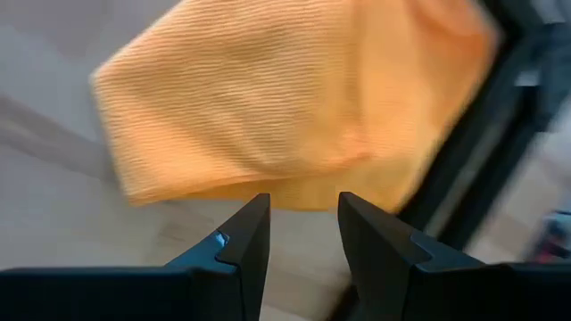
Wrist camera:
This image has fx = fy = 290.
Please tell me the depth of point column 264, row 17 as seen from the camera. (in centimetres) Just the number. 14.1
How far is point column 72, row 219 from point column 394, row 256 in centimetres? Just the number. 17.2
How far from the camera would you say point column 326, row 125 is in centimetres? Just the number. 15.8
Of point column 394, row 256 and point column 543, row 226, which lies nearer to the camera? point column 394, row 256
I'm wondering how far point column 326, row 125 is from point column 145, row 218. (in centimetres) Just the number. 11.9
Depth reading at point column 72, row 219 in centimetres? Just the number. 16.1
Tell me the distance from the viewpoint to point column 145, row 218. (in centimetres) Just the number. 17.3
